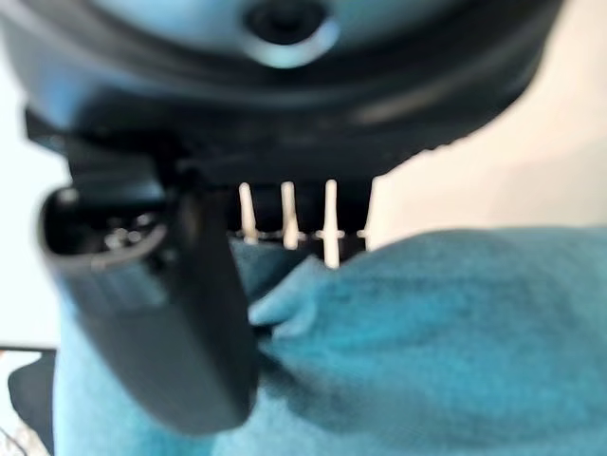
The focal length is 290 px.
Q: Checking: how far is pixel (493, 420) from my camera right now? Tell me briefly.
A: I'd estimate 4 in.
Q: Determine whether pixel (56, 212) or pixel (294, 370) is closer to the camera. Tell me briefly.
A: Pretty sure it's pixel (56, 212).
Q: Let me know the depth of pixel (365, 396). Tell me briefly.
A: Looks like 4 in.
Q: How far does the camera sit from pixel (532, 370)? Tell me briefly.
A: It's about 4 in away.
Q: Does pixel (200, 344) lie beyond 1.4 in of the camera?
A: Yes
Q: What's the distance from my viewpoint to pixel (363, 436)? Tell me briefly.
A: Roughly 4 in from the viewpoint.
